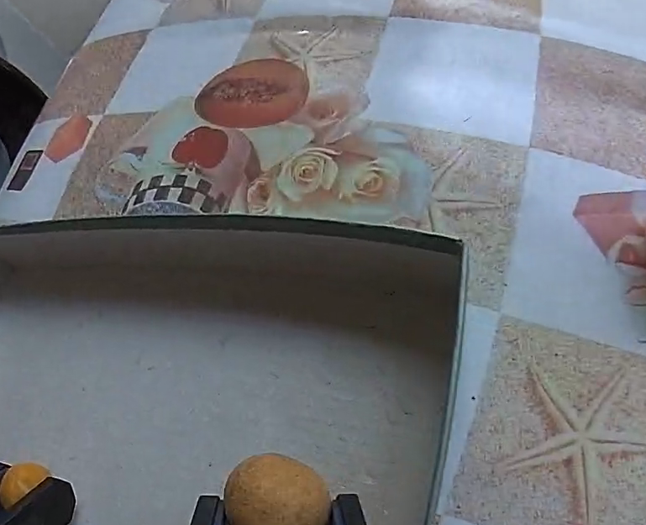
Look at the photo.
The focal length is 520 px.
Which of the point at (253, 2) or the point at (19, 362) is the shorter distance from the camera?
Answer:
It looks like the point at (19, 362) is nearer.
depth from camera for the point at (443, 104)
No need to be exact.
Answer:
Maybe 0.19 m.
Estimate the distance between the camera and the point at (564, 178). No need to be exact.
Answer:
About 0.17 m from the camera.
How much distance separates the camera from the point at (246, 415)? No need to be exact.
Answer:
It's roughly 0.16 m from the lens.
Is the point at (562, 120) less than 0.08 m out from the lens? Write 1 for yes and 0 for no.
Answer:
0
